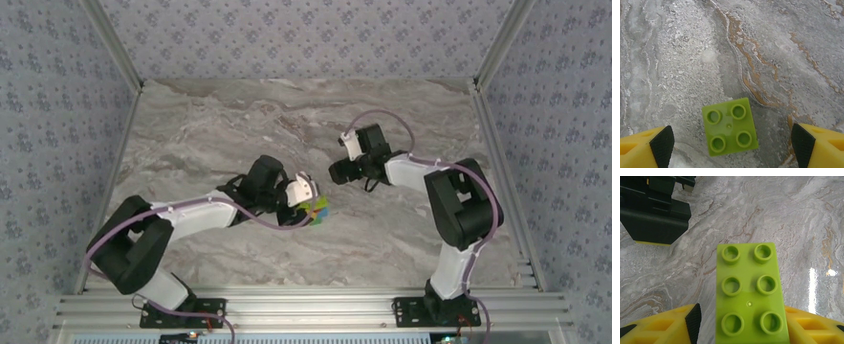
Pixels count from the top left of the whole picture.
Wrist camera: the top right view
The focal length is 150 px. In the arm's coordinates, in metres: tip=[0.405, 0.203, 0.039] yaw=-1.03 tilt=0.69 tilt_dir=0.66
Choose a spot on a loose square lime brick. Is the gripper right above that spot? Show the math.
Loose square lime brick: pixel (729, 125)
Where the gripper would land: (732, 132)
Offset right in the picture ≈ -0.002 m
Offset up in the picture ≈ 0.003 m
Picture right, in the arm's axes = (cos(yaw), sin(yaw)) = (cos(-1.03), sin(-1.03)) = (0.515, -0.857)
Picture up, in the arm's axes = (-sin(yaw), cos(yaw)) = (0.857, 0.515)
Move = offset right · picture right + offset up · picture up = -0.002 · (0.515, -0.857) + 0.003 · (0.857, 0.515) = (0.002, 0.003) m
Target = tip + move = (0.405, 0.203) + (0.002, 0.003) = (0.407, 0.206) m
Distance to move = √(0.002² + 0.003²) = 0.004 m
Lined up (within 0.02 m)? 0.004 < 0.02, so yes
